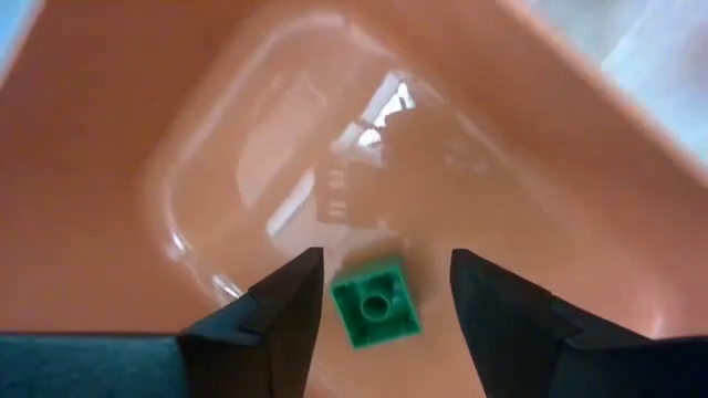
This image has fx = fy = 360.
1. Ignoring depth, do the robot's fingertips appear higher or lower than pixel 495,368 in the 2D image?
In the 2D image, the robot's fingertips appear higher than pixel 495,368.
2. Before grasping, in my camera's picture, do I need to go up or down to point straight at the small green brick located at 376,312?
Down, toward the small green brick located at 376,312.
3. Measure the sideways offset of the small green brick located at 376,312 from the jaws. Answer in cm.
I'd say 0.2 cm left.
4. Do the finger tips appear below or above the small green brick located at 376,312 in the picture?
The finger tips appear above the small green brick located at 376,312 in the picture.
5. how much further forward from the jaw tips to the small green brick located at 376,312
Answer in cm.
Looks like 3.4 cm.
